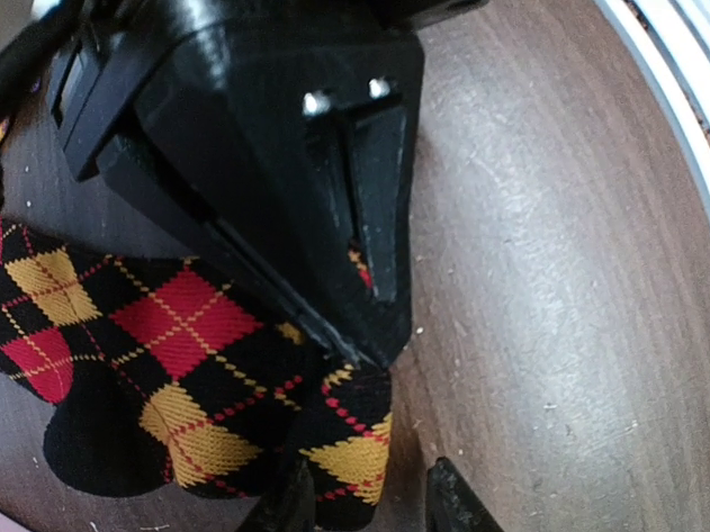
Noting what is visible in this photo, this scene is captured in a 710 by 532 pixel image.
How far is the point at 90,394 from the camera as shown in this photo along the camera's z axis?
109mm

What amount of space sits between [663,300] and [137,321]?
17.6 cm

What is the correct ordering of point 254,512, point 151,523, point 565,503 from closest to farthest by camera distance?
point 254,512 < point 565,503 < point 151,523

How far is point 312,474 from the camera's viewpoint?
8.6 cm

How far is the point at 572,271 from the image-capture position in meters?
0.102

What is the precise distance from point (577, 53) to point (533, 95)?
0.030 m

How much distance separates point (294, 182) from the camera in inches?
2.09

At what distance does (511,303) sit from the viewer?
0.104 metres

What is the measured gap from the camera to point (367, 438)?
89 mm

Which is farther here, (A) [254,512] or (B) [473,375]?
(B) [473,375]

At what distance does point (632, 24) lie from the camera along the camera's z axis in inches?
4.11

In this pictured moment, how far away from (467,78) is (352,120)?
5.6 cm

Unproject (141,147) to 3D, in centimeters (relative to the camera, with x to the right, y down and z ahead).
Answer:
(-3.8, -2.1, 5.9)

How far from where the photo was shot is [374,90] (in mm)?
72

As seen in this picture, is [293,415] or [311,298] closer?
[311,298]

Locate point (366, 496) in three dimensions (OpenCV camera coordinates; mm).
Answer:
(3, 62, 89)

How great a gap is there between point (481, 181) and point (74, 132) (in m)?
0.109

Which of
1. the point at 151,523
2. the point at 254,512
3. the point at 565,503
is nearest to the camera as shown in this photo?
the point at 254,512

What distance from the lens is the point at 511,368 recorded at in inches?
4.02

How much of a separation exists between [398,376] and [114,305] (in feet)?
0.328

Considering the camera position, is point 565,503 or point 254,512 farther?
point 565,503

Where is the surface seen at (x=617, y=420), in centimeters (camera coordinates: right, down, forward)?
(8.4, 4.9, 9.4)
